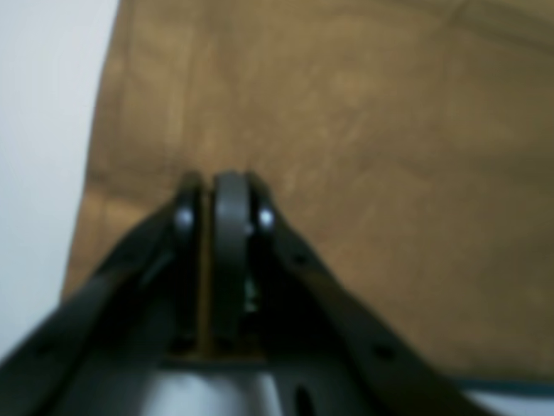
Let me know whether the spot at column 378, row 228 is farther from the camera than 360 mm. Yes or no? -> no
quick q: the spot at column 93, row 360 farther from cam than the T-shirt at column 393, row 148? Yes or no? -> no
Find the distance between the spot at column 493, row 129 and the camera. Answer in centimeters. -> 15.9 cm
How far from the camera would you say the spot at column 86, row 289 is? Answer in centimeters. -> 7.0 cm
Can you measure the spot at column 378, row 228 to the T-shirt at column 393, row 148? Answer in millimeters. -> 30 mm
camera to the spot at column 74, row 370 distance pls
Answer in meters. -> 0.053 m
